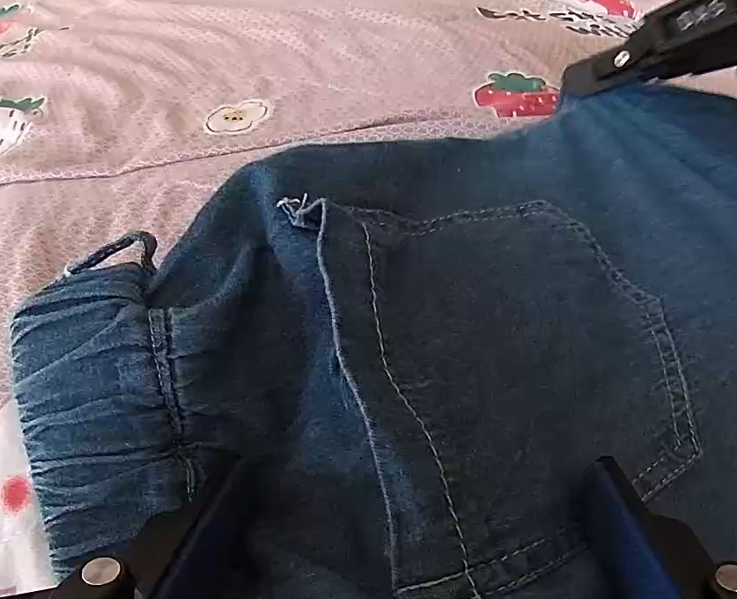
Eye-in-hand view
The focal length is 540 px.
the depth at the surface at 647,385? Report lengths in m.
0.128 m
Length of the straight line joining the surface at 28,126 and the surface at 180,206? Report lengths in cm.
13.8 cm
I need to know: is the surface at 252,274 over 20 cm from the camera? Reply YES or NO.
NO
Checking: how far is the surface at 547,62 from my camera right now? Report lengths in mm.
312 mm
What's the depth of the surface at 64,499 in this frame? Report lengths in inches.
3.8 in
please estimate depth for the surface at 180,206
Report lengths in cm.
20.1 cm
